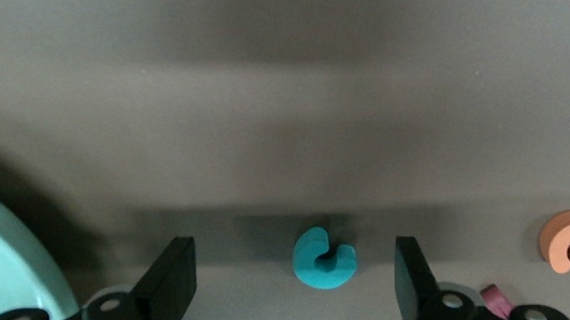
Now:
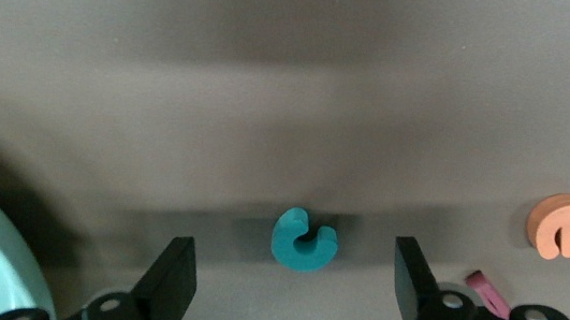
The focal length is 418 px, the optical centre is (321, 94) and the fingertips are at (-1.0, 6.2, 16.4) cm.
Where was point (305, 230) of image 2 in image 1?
[326, 249]
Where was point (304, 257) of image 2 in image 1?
[324, 274]
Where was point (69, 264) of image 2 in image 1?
[89, 265]
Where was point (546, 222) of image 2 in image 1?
[559, 238]
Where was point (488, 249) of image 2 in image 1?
[501, 262]
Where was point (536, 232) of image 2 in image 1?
[548, 247]
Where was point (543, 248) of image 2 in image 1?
[556, 263]
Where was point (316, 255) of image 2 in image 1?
[336, 272]
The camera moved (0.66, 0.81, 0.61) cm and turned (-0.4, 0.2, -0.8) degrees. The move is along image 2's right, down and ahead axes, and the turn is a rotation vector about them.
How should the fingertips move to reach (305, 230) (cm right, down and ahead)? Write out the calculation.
In image 1: (326, 249)
Lens distortion: small
Without the rotation = (326, 249) rotated by (0.4, -0.2, 0.8) degrees = (322, 246)
Shift in x = 322 − 305 = 17 px
Pixels from centre = 322 − 321 = 1 px
Depth = (focal length × move right − pixels from centre × move ahead) / shift = (418 × 0.66 − 1 × 0.61) / 17 = (275.88 − 0.61) / 17 = 275.27 / 17 = 16.2 cm
Right of the camera = (x − centre x) × depth / focal length = (305 − 321) × 16.2 / 418 = -0.6 cm
Down from the camera = (y − centre y) × depth / focal length = (230 − 94) × 16.2 / 418 = 5.3 cm
From the fingertips = (right, down, depth) − fingertips = (-0.6, 5.3, 16.2) − (-1.0, 6.2, 16.4) = (0.4, -0.9, -0.2) cm
Is that point where the fingertips would close? yes
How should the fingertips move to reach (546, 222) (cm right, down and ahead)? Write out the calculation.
In image 1: (559, 238)
Lens distortion: small
Without the rotation = (559, 238) rotated by (0.4, -0.2, 0.8) degrees = (555, 238)
Shift in y = 238 − 222 = 16 px
Pixels from centre = 238 − 94 = 144 px
Depth = (focal length × move down − pixels from centre × move ahead) / shift = (418 × 0.81 − 144 × 0.61) / 16 = (338.58 − 87.84) / 16 = 250.74 / 16 = 15.7 cm
Right of the camera ≈ 8.6 cm
Down from the camera ≈ 4.9 cm
From the fingertips = (right, down, depth) − fingertips = (8.6, 4.9, 15.7) − (-1.0, 6.2, 16.4) = (9.6, -1.3, -0.7) cm
Is that point where the fingertips would close? no
